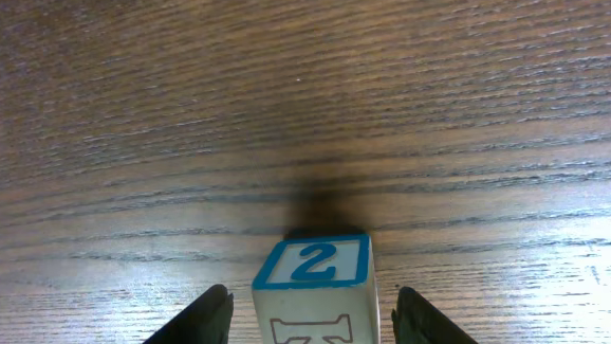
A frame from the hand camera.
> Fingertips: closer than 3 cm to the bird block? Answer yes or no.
Yes
